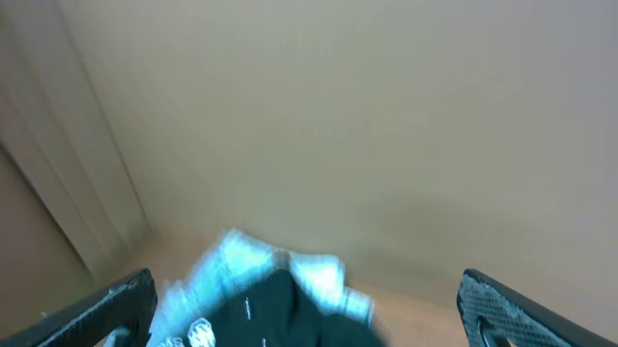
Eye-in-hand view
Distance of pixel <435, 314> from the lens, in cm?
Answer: 44.2
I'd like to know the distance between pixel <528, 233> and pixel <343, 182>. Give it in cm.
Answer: 18.8
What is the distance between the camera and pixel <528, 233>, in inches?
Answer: 12.0
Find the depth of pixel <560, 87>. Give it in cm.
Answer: 21.5
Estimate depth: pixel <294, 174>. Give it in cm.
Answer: 35.4
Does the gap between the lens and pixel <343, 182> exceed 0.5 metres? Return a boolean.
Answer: false
